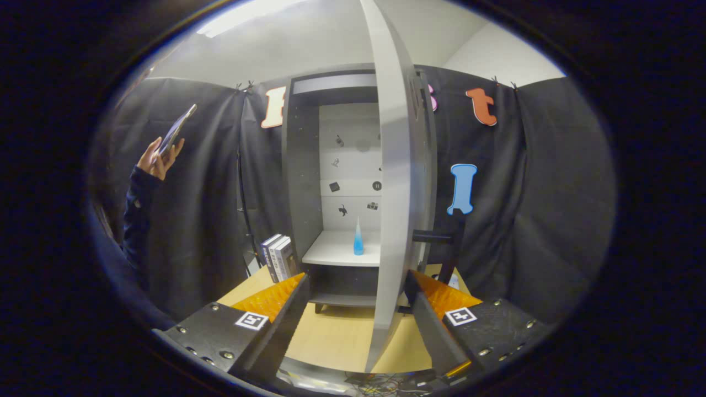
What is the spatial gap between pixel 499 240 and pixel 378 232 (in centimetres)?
87.3

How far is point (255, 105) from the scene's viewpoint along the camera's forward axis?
0.800 m

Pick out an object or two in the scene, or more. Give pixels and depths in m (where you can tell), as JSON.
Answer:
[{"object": "tall grey cabinet", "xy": [302, 182], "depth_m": 0.537}, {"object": "white shelf", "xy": [330, 255], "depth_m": 0.543}, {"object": "grey cabinet door", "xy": [392, 220]}, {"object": "light wooden tabletop", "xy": [336, 337], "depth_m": 0.465}, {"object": "black wall cloth", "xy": [541, 192]}]

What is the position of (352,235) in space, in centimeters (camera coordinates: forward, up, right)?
(69.5, -13.4, -1.5)

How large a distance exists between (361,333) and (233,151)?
47.67 inches

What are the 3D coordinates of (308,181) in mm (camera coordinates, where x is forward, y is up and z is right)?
(587, 93, -161)

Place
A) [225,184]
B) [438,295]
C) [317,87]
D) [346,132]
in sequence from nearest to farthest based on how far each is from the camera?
[438,295] < [317,87] < [346,132] < [225,184]

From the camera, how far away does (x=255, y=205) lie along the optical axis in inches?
37.61

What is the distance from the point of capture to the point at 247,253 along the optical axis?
40.96 inches

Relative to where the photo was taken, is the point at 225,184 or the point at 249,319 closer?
the point at 249,319

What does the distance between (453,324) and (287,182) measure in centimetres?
45.4

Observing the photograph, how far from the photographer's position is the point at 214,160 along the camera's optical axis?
29.78 inches

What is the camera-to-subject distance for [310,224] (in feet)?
2.002

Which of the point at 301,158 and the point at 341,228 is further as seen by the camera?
the point at 341,228

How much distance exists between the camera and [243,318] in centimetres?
6.1

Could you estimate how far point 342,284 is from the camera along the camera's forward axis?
636 millimetres

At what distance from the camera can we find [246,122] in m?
0.829

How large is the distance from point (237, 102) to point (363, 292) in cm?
134.6
